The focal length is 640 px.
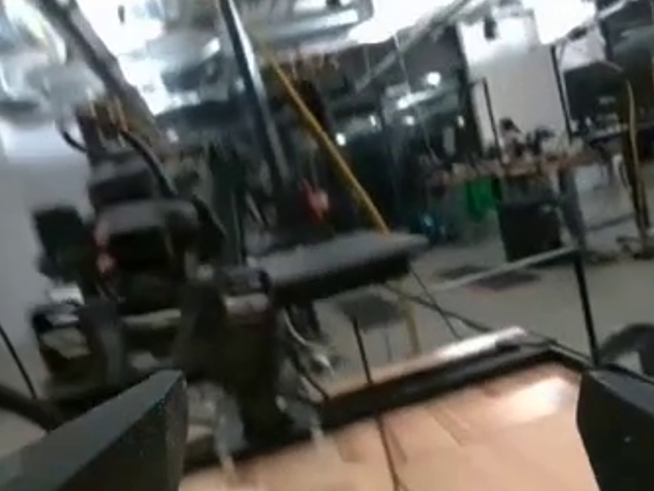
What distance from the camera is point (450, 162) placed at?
15.819ft

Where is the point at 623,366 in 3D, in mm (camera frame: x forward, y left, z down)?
(679, -322, 131)

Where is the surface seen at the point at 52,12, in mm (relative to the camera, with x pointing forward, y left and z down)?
(3734, 1572, -1326)

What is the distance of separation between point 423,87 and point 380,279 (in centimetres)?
391.7

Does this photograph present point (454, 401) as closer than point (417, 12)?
Yes

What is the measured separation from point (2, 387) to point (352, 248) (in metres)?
0.69

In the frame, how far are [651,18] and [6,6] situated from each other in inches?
171.59

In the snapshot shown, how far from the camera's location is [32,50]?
413.9 cm

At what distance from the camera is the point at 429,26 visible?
4752 mm

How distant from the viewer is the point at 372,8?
15.587 feet

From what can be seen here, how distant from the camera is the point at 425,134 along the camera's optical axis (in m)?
4.82

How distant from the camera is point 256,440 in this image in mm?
718

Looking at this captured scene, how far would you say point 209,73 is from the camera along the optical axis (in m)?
4.53

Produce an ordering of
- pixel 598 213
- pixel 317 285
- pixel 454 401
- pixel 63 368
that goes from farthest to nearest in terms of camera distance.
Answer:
pixel 598 213 > pixel 317 285 > pixel 454 401 > pixel 63 368

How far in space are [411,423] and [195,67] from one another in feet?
13.75

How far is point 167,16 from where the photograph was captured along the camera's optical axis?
4.44 metres

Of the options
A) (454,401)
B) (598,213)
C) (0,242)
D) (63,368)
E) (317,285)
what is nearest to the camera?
(63,368)

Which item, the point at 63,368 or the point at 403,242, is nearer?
the point at 63,368

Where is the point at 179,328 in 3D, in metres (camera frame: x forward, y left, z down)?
(0.452, 0.105, 0.060)

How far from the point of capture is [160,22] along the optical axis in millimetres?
4438

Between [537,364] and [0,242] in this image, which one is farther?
[0,242]

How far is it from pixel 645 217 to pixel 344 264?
403.6cm

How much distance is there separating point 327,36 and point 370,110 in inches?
24.59
